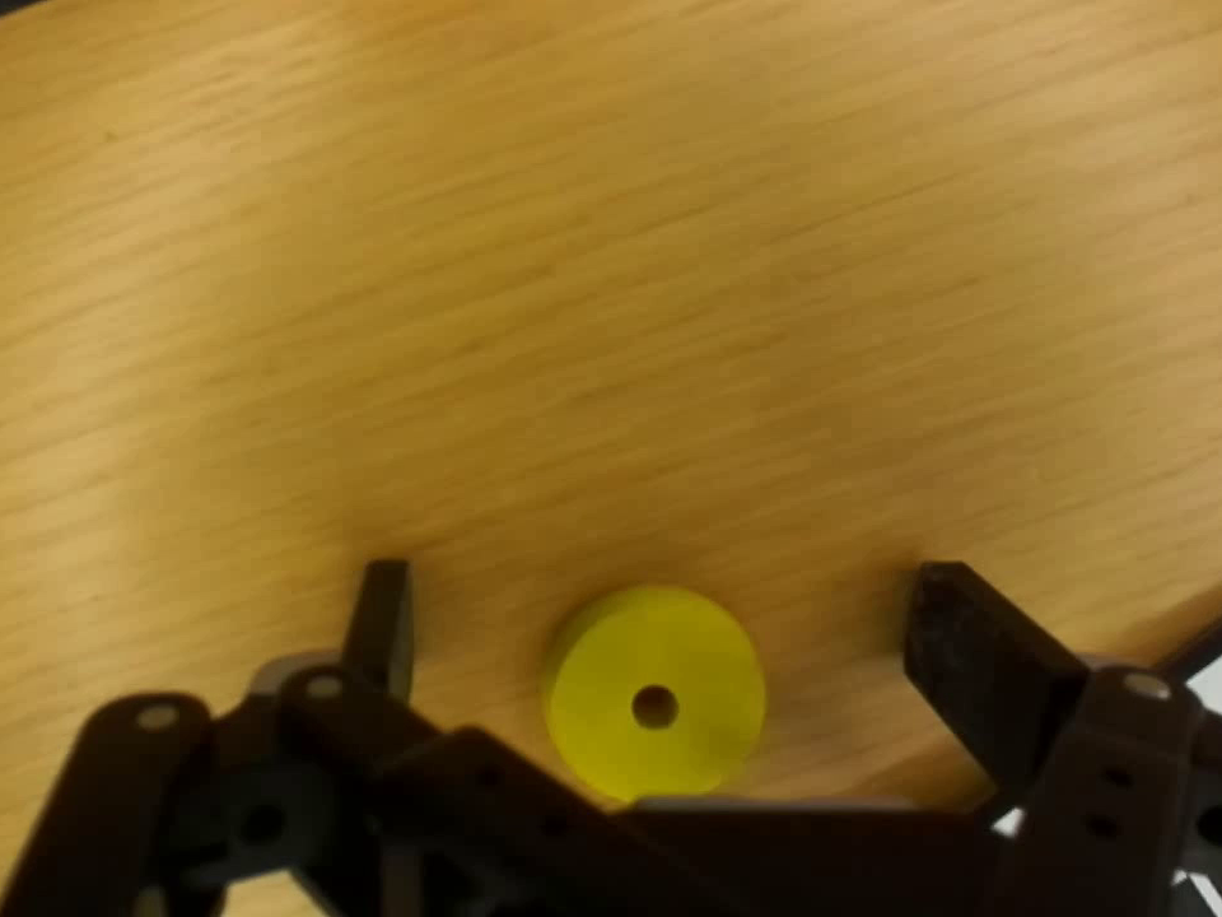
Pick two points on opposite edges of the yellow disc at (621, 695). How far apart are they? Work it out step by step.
Real span ≈ 3.6 cm
Edges: (542, 705), (763, 679)
Span in the image = sqrt((763 - 542)^2 + (705 - 679)^2) = 223 px
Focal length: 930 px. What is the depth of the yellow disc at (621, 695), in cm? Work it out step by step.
Distance = focal length * real span / span in the image = 930 * 3.6 / 223 = 15.0 cm
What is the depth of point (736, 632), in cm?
15.1
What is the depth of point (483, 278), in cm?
15.2
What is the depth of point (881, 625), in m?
0.162
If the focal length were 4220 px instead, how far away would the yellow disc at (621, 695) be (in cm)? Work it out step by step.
Distance = focal length * real span / span in the image = 4220 * 3.6 / 223 = 68.1 cm
